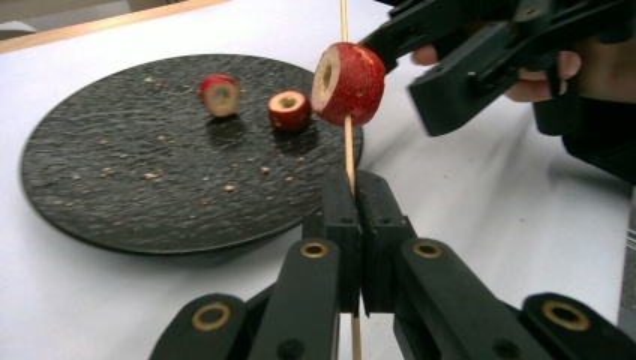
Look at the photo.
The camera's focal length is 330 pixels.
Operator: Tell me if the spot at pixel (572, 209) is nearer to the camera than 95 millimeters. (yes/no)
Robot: no
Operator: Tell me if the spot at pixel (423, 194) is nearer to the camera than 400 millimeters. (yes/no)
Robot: yes
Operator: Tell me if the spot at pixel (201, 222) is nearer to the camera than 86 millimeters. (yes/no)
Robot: no
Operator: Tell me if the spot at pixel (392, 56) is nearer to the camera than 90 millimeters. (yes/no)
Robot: no
